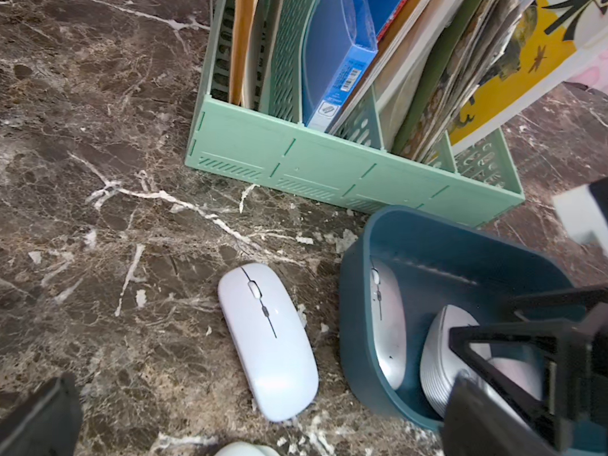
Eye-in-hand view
- L/R of the silver-grey mouse at <390, 327> w.r.t. gripper: right
- the silver-grey mouse at <390, 327> camera distance (cm): 32.4
- fingertip-to-white mouse at <257, 305> distance (cm): 20.9
